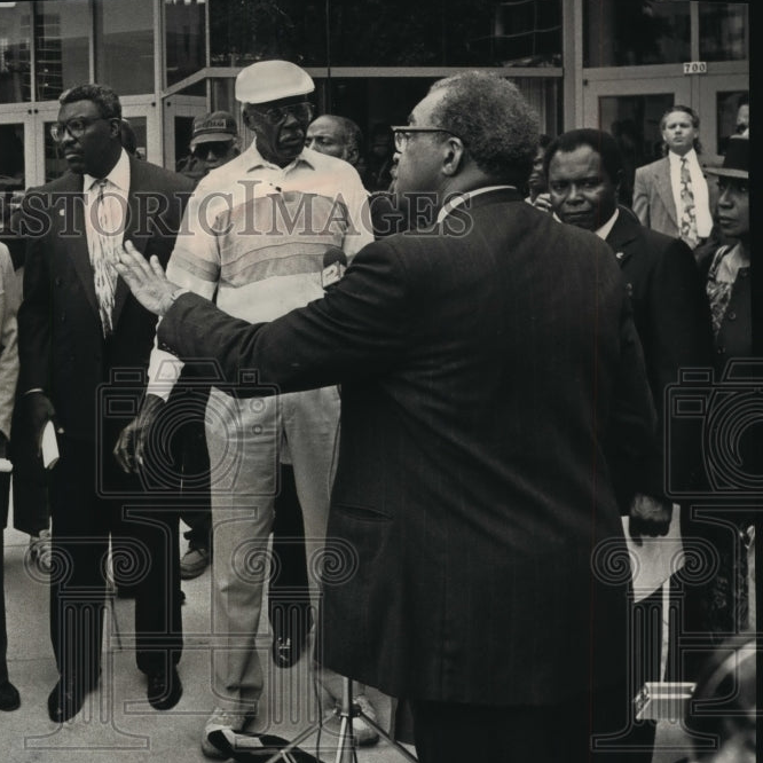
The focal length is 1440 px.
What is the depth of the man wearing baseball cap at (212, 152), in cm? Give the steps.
Opposite edges: (218, 111), (196, 184)
Physical size ≈ 20.4 cm
Size in the image = √((218 - 196)² + (184 - 111)²) = 76 px
Depth = focal length × physical size / size in the image = 1440 × 20.4 / 76 = 386.5 cm
